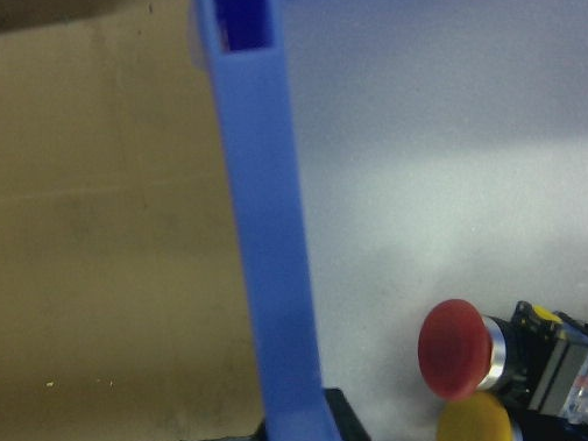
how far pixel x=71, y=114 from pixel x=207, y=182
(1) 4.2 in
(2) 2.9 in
(1) 4.2 in
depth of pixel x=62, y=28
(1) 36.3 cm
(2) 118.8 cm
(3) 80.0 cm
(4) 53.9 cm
(1) 36.3 cm
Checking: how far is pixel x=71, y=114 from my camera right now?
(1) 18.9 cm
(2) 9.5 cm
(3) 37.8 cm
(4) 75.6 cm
(3) 37.8 cm
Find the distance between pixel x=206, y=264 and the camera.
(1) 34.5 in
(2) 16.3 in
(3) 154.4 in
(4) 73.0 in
(2) 16.3 in
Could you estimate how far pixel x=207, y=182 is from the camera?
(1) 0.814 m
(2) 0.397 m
(2) 0.397 m
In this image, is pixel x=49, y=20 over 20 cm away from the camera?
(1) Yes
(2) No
(1) Yes
